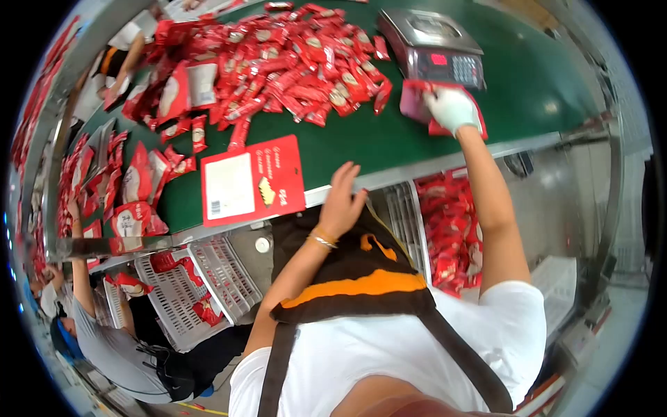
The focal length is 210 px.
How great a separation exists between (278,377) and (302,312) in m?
0.097

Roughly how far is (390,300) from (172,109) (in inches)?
28.96

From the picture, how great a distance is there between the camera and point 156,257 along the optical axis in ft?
2.998

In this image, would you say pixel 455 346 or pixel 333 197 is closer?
pixel 455 346

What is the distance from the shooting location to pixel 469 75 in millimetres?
501

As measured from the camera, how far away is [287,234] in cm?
61.2

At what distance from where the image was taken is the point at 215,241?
39.60 inches

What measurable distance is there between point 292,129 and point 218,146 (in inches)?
8.98

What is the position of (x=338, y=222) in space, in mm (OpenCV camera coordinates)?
(11, 27, 425)

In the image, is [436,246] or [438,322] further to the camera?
[436,246]

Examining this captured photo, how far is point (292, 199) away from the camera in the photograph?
51.9 centimetres

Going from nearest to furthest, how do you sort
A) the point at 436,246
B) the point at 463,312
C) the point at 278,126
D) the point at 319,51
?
1. the point at 463,312
2. the point at 319,51
3. the point at 278,126
4. the point at 436,246

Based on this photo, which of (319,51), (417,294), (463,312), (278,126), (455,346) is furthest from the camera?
(278,126)

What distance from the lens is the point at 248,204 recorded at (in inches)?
20.59

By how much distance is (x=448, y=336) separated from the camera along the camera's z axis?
17.6cm

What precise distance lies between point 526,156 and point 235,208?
4.138 feet

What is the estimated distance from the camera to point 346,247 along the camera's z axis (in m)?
0.518

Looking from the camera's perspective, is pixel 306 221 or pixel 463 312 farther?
pixel 306 221

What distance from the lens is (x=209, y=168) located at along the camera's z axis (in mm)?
535

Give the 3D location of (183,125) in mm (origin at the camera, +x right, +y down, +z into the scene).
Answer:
(-483, -269, 527)

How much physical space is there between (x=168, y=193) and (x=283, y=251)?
16.89 inches

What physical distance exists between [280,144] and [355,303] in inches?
17.19

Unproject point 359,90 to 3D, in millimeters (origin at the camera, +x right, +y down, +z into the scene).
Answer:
(70, -307, 490)
